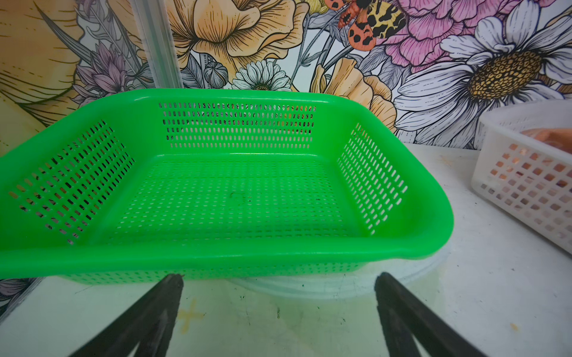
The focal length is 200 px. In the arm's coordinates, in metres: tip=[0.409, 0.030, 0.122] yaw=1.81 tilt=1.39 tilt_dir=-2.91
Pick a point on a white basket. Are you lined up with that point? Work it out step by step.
White basket: at (511, 182)
Where the gripper would land if it went straight down: (270, 356)
Error right in the picture ≈ 0.313 m
Error up in the picture ≈ 0.154 m
Picture right, in the arm's axes = (cos(yaw), sin(yaw)) = (cos(1.81), sin(1.81)) = (-0.237, 0.972)
Picture up, in the arm's axes = (-sin(yaw), cos(yaw)) = (-0.972, -0.237)
Move = error right * picture right + error up * picture up = 0.313 * (-0.237, 0.972) + 0.154 * (-0.972, -0.237) = (-0.224, 0.268) m
New position = tip + move = (0.409, 0.030) + (-0.224, 0.268) = (0.185, 0.298) m
Distance to move = sqrt((-0.224)^2 + 0.268^2) = 0.349 m
Lined up (within 0.02 m)? 0.349 >= 0.02, so no
